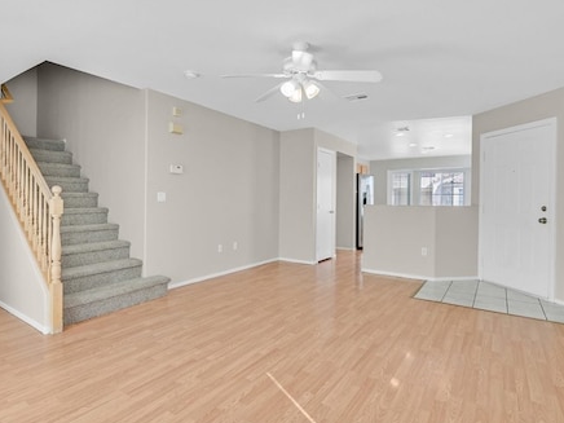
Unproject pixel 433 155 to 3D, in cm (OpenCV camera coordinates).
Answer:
(437, -164, 1070)

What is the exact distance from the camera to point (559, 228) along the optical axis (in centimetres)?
420

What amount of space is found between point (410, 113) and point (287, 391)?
4.16 meters

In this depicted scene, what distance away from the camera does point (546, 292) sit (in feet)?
14.4

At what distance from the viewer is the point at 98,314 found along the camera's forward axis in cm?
342

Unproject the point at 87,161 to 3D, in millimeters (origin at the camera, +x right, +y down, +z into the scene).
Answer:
(-2710, -703, 4725)

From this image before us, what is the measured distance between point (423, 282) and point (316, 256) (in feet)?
6.05

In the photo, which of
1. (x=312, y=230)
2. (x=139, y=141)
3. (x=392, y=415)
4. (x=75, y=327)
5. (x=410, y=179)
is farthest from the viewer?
(x=410, y=179)

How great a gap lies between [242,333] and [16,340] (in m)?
1.85

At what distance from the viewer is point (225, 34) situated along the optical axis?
8.77 ft

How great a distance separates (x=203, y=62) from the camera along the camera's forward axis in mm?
3252

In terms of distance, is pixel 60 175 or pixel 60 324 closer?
pixel 60 324

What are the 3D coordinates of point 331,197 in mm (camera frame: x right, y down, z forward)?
(938, -290, 7036)

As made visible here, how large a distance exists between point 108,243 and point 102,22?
260 centimetres

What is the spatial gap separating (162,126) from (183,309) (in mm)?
2213

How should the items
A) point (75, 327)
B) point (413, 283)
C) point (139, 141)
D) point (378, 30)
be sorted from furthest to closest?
point (413, 283) > point (139, 141) > point (75, 327) > point (378, 30)

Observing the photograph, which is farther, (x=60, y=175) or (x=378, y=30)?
(x=60, y=175)

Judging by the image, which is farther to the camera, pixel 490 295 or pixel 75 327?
pixel 490 295

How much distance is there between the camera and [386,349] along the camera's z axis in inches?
115

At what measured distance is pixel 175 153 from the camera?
4484mm

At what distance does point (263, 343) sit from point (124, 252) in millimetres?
2266

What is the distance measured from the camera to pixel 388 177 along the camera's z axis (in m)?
11.9

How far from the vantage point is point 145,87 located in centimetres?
403
